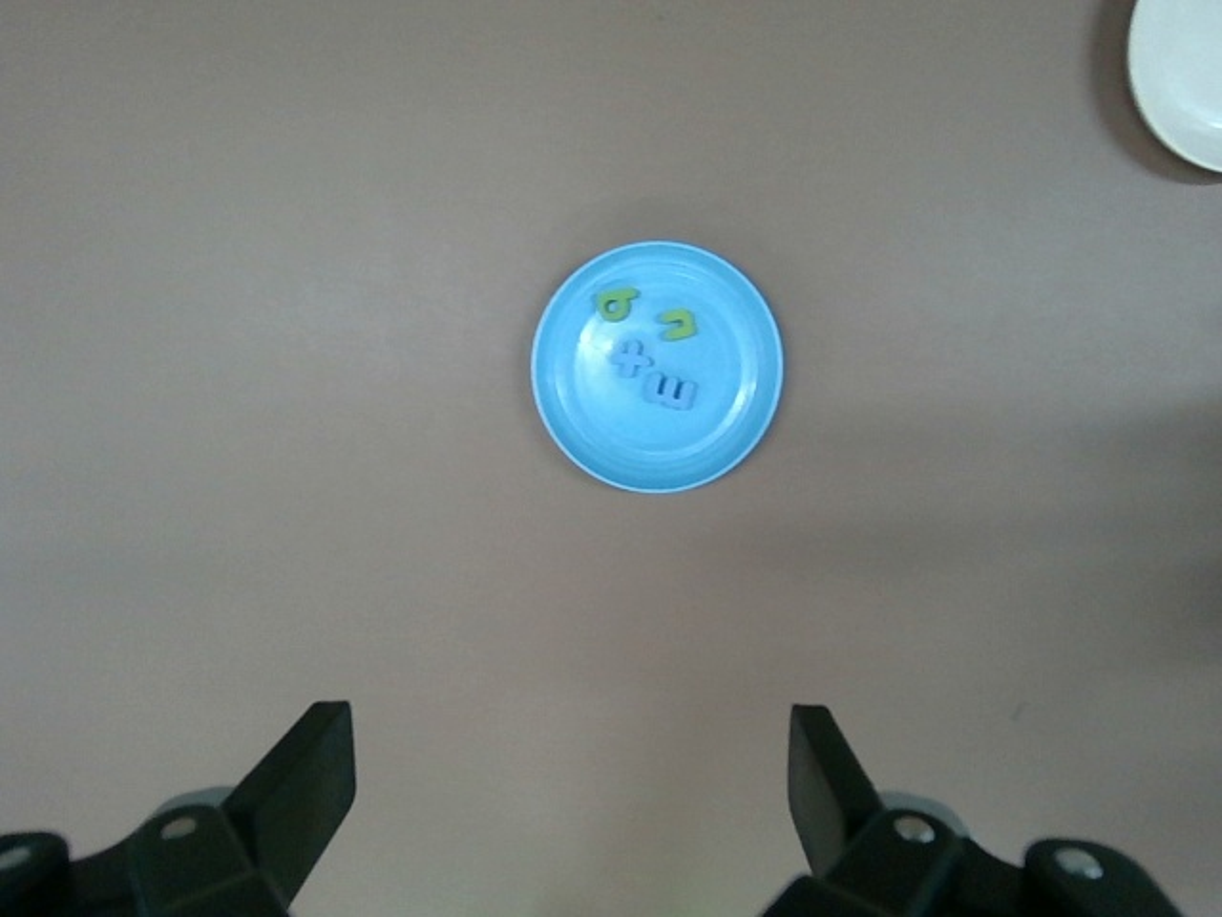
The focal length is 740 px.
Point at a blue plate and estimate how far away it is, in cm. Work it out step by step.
Pixel: (657, 266)
Opposite edges: (531, 366), (783, 366)
Size in the image = 783 − 531 = 252 px
Real size ≈ 20.1 cm
Distance = focal length × real size / size in the image = 740 × 20.1 / 252 = 59.0 cm
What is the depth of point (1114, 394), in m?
0.61
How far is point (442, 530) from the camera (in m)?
0.64
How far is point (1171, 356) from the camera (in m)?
0.60
